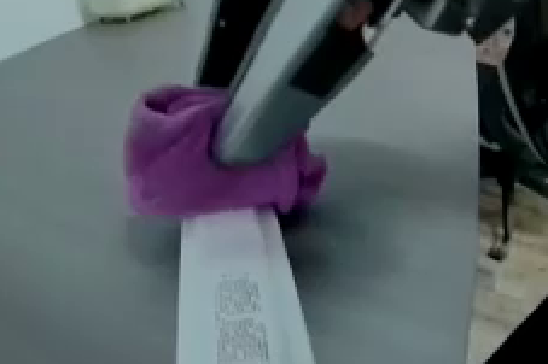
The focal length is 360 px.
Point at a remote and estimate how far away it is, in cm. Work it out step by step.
Position in the image: (232, 314)
Edge pixels: (176, 357), (305, 328)
Span in the image = √((305 − 176)² + (357 − 328)²) = 132 px
True span ≈ 4.5 cm
Distance from the camera = focal length × true span / span in the image = 360 × 4.5 / 132 = 12.3 cm
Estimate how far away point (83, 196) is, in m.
0.230
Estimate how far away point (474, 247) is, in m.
0.175
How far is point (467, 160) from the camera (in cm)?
23.3
